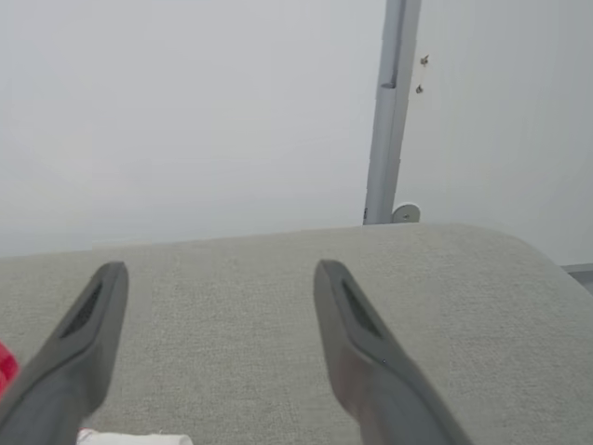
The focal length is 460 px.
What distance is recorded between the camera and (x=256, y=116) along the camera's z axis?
1.886 ft

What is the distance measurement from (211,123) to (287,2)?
0.165 meters

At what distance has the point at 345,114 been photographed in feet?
1.981

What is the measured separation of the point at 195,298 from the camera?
0.396m

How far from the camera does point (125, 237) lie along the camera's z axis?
62.1cm

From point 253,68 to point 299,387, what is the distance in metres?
0.369

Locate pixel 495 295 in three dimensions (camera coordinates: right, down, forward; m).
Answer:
(0.167, 0.062, 0.436)

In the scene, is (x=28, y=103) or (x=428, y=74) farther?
(x=428, y=74)

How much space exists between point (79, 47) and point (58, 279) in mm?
261

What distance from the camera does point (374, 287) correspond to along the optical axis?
16.79 inches

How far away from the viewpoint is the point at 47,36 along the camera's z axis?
459 mm

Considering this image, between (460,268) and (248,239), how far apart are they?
0.663ft

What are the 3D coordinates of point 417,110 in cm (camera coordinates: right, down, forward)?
(16.9, -16.1, 69.1)

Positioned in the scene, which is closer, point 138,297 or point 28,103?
point 138,297

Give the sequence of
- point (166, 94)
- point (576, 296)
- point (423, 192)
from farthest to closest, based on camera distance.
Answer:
point (423, 192)
point (166, 94)
point (576, 296)

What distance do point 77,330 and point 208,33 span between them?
1.601 ft

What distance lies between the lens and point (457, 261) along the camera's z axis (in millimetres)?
479

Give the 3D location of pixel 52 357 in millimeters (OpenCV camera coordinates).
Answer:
(-42, 24, 75)

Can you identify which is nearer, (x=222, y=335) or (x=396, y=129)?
(x=222, y=335)

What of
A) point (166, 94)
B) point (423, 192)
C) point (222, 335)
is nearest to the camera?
point (222, 335)

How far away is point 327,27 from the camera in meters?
0.536

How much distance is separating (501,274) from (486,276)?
15mm

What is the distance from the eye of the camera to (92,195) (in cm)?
57.6
